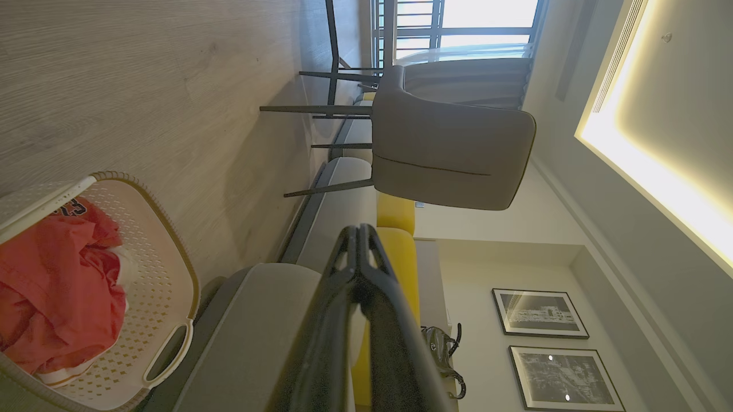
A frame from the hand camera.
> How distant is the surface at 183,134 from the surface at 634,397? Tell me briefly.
About 2.88m.
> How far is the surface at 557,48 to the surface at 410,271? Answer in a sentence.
It comes to 3.10m.
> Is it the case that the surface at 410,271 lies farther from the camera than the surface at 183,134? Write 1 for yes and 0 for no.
1
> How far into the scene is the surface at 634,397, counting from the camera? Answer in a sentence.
It's about 1.71m away.
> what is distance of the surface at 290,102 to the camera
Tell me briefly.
Somewhere near 1.26m.
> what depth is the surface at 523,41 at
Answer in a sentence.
It's about 3.34m away.
